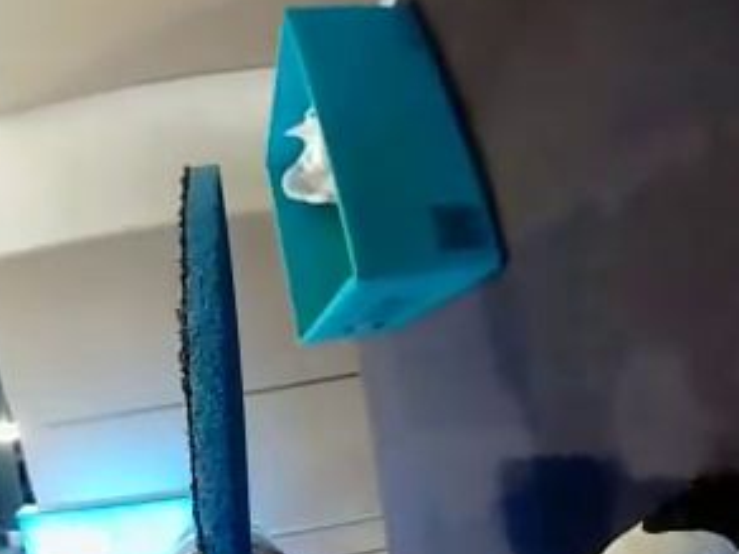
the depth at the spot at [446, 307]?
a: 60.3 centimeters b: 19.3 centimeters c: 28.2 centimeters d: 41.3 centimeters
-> a
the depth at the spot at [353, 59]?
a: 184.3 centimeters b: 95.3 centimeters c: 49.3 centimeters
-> c
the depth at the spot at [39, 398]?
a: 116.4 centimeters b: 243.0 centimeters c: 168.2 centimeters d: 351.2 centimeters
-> c
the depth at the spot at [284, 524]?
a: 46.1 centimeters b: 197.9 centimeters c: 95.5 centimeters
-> b
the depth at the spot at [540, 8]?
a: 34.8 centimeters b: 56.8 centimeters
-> a
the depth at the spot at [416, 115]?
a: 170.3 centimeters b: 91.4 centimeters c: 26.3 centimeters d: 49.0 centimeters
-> d
